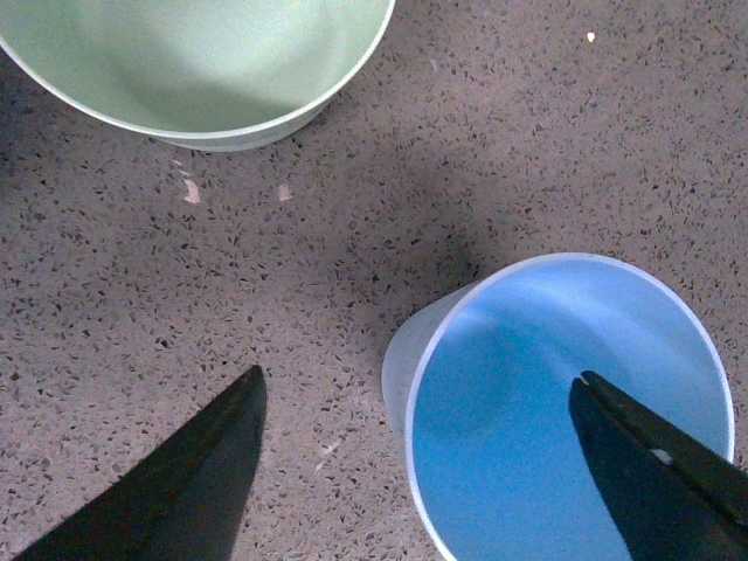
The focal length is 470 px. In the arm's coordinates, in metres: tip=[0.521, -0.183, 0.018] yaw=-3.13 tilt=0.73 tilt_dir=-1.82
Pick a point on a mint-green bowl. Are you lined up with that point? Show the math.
Mint-green bowl: pixel (199, 57)
Going straight down, the gripper lands at: (414, 385)
Gap right in the picture: about -0.061 m
Gap up in the picture: about 0.112 m
Picture right, in the arm's axes = (cos(yaw), sin(yaw)) = (cos(-3.13), sin(-3.13)) = (-1.000, -0.012)
Picture up, in the arm's axes = (-sin(yaw), cos(yaw)) = (0.012, -1.000)
Move = gap right * picture right + gap up * picture up = -0.061 * (-1.000, -0.012) + 0.112 * (0.012, -1.000) = (0.062, -0.111) m
Target = tip + move = (0.521, -0.183) + (0.062, -0.111) = (0.583, -0.294) m
Length of the move = sqrt(0.062^2 + (-0.111)^2) = 0.127 m
Lined up (within 0.02 m)? 0.127 >= 0.02, so no
